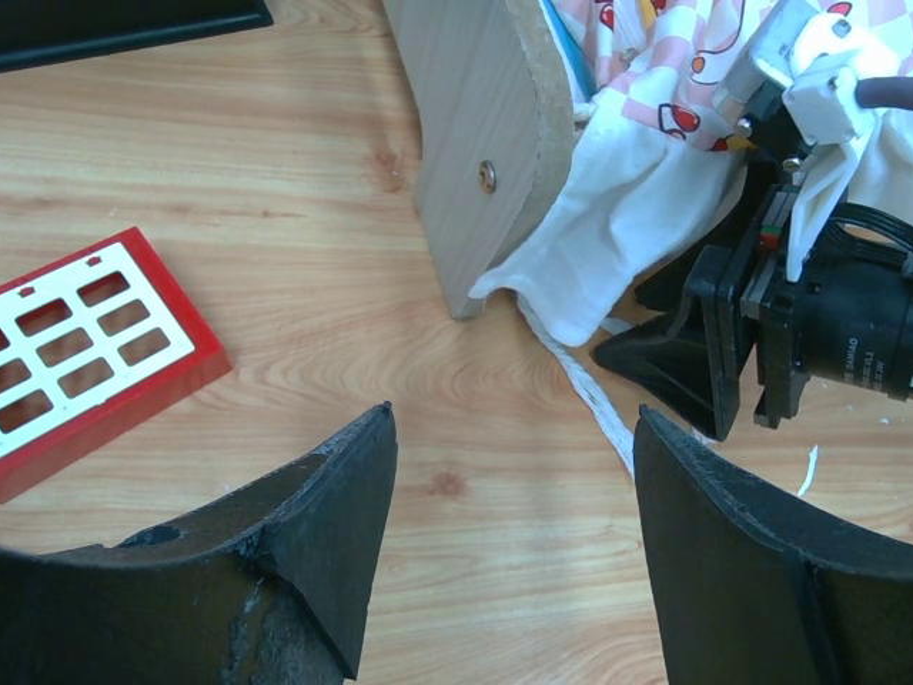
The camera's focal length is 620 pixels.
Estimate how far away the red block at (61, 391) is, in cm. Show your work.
True span ≈ 6.8 cm
Edge pixels: (0, 287), (95, 449)
Span in pixels = √((95 − 0)² + (449 − 287)²) = 188 px
Depth = focal length × true span / span in pixels = 620 × 6.8 / 188 = 22.4 cm
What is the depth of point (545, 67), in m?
0.186
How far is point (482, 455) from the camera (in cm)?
29.6
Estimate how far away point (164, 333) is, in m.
0.239
